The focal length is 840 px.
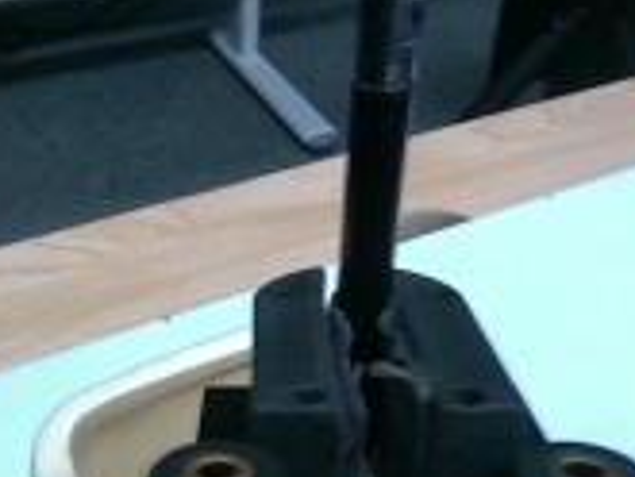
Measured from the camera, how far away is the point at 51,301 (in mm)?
353

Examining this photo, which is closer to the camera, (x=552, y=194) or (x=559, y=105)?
(x=552, y=194)

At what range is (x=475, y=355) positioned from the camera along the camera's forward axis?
0.087 meters

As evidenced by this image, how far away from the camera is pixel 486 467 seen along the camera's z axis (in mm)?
78

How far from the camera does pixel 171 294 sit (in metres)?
0.364

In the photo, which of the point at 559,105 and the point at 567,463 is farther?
the point at 559,105

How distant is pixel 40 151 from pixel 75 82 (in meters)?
0.251

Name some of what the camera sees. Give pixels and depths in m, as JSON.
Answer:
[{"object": "thin black stick", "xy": [382, 86], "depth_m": 0.089}, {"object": "cup", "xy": [94, 448], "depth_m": 0.150}]

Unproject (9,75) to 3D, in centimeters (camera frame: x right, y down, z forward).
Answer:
(-63.0, -33.2, 170.7)

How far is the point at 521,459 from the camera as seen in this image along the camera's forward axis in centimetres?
7.4

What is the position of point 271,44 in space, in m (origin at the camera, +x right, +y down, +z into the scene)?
(-0.106, -0.427, 1.900)

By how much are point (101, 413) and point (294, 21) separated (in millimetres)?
1932

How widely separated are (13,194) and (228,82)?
0.535 m

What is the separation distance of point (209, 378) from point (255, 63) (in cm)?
162.0

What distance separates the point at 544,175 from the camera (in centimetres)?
46.3

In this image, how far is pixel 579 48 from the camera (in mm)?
1434

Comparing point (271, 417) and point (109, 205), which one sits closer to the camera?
point (271, 417)

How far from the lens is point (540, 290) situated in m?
0.354
